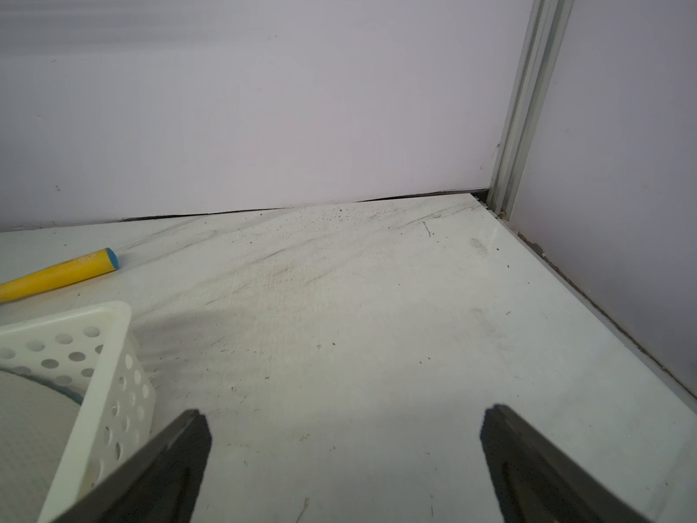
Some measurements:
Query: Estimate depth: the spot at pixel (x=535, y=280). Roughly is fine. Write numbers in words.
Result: Three hundred twenty millimetres
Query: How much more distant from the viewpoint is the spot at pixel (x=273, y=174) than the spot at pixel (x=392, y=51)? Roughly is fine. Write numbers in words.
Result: Sixty-one millimetres
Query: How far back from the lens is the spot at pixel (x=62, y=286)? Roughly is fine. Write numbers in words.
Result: Three hundred seventeen millimetres
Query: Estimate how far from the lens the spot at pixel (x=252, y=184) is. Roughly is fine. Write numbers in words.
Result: Four hundred twenty-eight millimetres
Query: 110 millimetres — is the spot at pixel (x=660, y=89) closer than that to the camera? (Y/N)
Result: N
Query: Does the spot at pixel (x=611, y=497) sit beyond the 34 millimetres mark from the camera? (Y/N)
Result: Y
